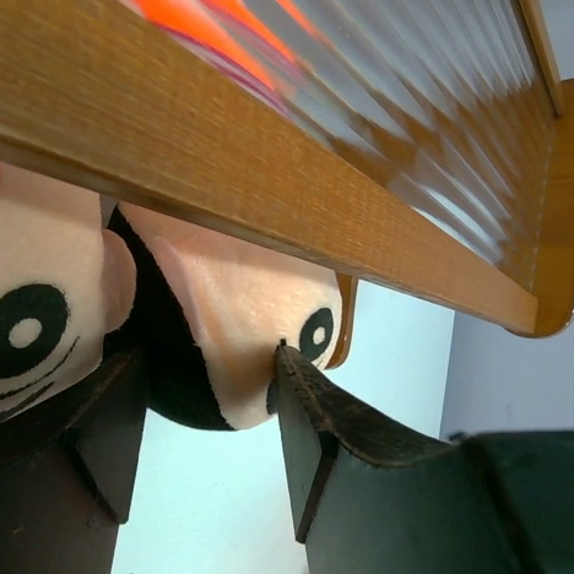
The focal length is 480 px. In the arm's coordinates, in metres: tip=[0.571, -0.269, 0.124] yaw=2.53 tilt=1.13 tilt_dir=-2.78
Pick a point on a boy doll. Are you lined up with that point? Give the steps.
Boy doll: pixel (227, 301)
Spot straight below the gripper: (211, 353)
Gap right in the image ~ -0.012 m (as if seen from straight overhead; perspective puts the point's pixel right of the landing spot)
Gap up in the image ~ 0.017 m
Image right, in the arm's axes = (cos(yaw), sin(yaw)) = (cos(2.53), sin(2.53)) = (-0.819, 0.574)
Image up, in the arm's axes = (-sin(yaw), cos(yaw)) = (-0.574, -0.819)
Move = gap right * image right + gap up * image up = -0.012 * (-0.819, 0.574) + 0.017 * (-0.574, -0.819) = (0.000, -0.021) m
New position = tip + move = (0.571, -0.269) + (0.000, -0.021) = (0.571, -0.290) m
Length of the move = sqrt(0.000**2 + (-0.021)**2) = 0.021 m
Lined up (within 0.02 m)? 0.021 >= 0.02, so no
